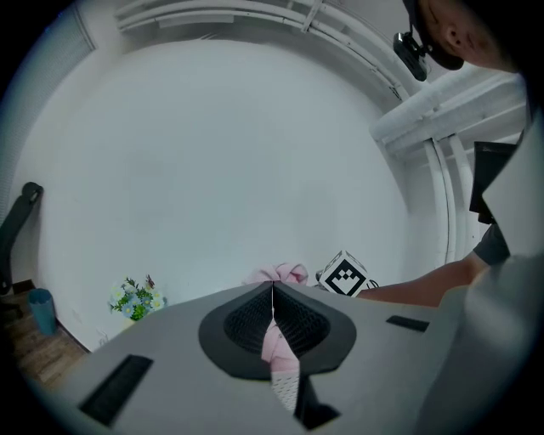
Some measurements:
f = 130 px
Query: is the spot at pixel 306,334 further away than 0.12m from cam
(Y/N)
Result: N.
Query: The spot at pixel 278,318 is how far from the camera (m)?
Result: 0.093m.
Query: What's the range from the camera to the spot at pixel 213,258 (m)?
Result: 0.381m.
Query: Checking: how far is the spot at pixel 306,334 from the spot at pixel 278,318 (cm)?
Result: 3.5cm.
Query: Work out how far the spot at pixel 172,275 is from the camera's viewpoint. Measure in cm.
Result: 33.9cm.
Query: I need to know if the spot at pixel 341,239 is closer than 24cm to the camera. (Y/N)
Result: N.
